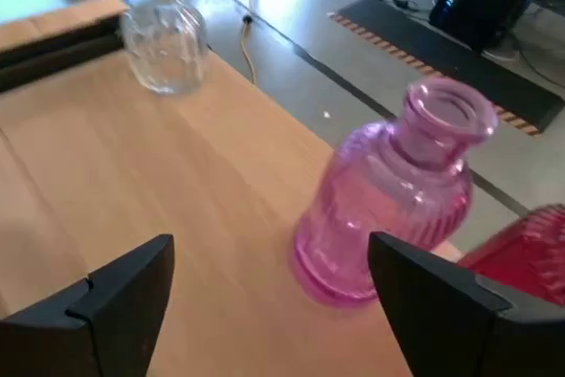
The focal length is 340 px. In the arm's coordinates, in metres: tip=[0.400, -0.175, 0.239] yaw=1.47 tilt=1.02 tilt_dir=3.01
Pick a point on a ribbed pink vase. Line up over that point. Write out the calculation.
Ribbed pink vase: at (396, 184)
Going straight down, the gripper lands at: (251, 333)
Gap right in the picture ≈ 0.056 m
Gap up in the picture ≈ 0.039 m
Picture right, in the arm's axes = (cos(yaw), sin(yaw)) = (cos(1.47), sin(1.47)) = (0.101, 0.995)
Picture up, in the arm's axes = (-sin(yaw), cos(yaw)) = (-0.995, 0.101)
Move = gap right × picture right + gap up × picture up = 0.056 × (0.101, 0.995) + 0.039 × (-0.995, 0.101) = (-0.033, 0.060) m
New position = tip + move = (0.400, -0.175) + (-0.033, 0.060) = (0.367, -0.115) m
Length of the move = √((-0.033)² + 0.060²) = 0.068 m
Lined up to begin with (within 0.02 m)? 0.068 ≥ 0.02, so no
